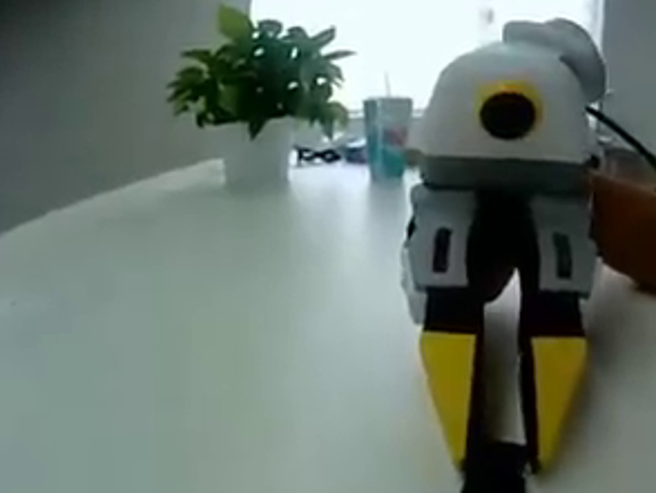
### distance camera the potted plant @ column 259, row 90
The potted plant @ column 259, row 90 has a depth from the camera of 34 in.

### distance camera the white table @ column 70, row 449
The white table @ column 70, row 449 has a depth from the camera of 7 in.

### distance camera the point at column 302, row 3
The point at column 302, row 3 has a depth from the camera of 90 in.

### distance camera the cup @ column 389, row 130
The cup @ column 389, row 130 has a depth from the camera of 32 in.

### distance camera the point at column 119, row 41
The point at column 119, row 41 has a depth from the camera of 96 in.

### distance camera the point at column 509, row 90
The point at column 509, row 90 has a depth from the camera of 7 in.

